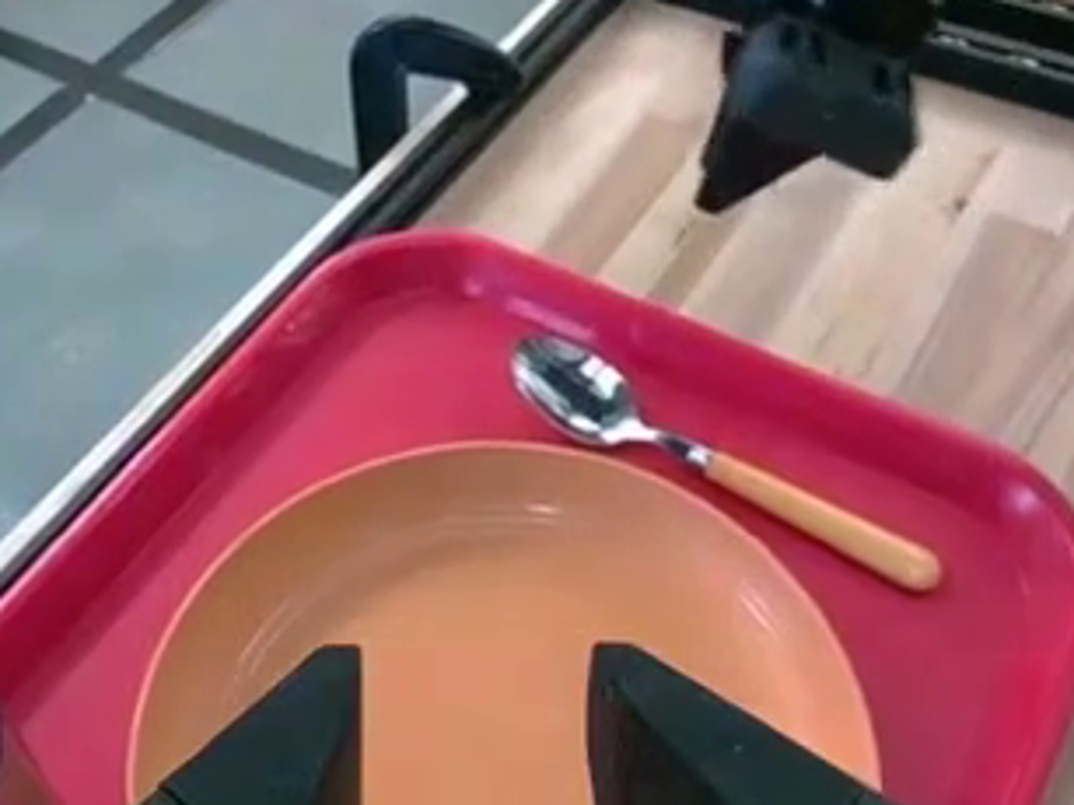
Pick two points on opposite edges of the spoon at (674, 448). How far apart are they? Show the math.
Actual span ≈ 18.6 cm
Opposite edges: (516, 356), (915, 589)
Span in pixels = √((915 - 516)² + (589 - 356)²) = 462 px
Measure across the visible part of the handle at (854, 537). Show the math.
Actual span ≈ 10.0 cm
Opposite edges: (705, 463), (939, 580)
Span in pixels = √((939 - 705)² + (580 - 463)²) = 262 px
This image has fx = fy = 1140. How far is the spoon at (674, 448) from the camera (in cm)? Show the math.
Depth = focal length · actual span / span in pixels = 1140 · 18.6 / 462 = 45.9 cm
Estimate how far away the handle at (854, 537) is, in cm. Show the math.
Depth = focal length · actual span / span in pixels = 1140 · 10.0 / 262 = 43.5 cm
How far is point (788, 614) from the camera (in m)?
0.427
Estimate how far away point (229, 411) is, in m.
0.499
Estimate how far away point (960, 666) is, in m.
0.421
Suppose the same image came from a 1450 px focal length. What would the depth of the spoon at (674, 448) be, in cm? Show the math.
Depth = focal length · actual span / span in pixels = 1450 · 18.6 / 462 = 58.4 cm
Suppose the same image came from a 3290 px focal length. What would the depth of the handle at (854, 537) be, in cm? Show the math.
Depth = focal length · actual span / span in pixels = 3290 · 10.0 / 262 = 125.6 cm
